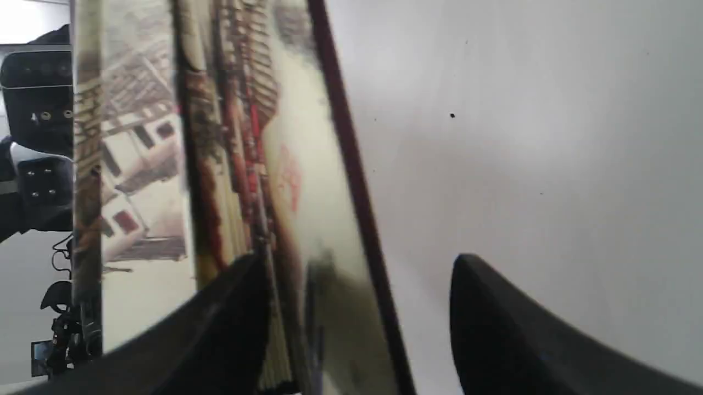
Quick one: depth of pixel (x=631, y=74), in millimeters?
179 millimetres

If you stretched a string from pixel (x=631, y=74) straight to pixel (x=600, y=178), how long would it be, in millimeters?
39 millimetres

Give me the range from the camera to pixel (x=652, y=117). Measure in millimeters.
171 millimetres

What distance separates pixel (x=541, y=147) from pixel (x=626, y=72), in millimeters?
45 millimetres

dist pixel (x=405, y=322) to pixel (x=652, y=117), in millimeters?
181 millimetres

